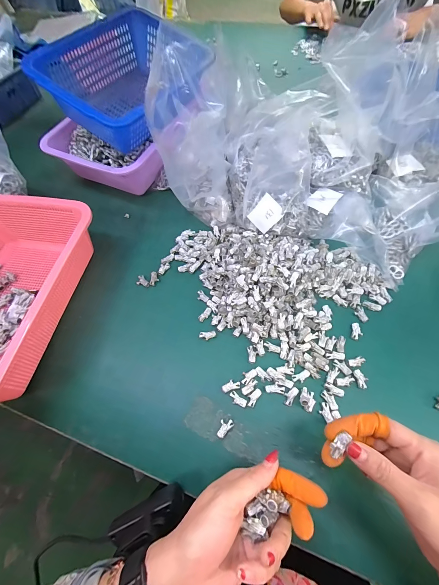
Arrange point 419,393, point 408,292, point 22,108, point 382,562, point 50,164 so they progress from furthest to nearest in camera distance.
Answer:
1. point 22,108
2. point 50,164
3. point 408,292
4. point 419,393
5. point 382,562

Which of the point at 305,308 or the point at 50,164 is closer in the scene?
the point at 305,308

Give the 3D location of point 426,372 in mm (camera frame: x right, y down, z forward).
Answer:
(254, 98, 310)

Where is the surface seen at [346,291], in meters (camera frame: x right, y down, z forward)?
(0.178, -0.002, 0.354)

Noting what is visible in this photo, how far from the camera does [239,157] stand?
426mm

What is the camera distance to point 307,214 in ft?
1.322

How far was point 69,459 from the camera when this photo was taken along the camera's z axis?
89.7 centimetres

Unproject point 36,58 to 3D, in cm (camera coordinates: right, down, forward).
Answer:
(-26.5, -34.0, 36.7)

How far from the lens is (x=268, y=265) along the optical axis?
1.139 ft

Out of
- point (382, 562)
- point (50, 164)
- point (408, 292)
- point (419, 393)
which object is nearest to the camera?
point (382, 562)

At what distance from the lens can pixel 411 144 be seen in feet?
1.306

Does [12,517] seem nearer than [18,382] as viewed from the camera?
No

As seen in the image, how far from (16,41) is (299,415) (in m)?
1.234

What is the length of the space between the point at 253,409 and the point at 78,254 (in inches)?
12.39

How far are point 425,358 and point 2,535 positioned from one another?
1.279m

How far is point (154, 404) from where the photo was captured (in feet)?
1.015

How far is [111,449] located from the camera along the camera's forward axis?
28.9 cm

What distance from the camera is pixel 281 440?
0.286 m

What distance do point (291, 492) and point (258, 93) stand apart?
2.031 ft

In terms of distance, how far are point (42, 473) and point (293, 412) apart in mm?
1038

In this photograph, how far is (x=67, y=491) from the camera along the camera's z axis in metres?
0.846

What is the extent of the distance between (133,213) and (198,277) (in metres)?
0.197
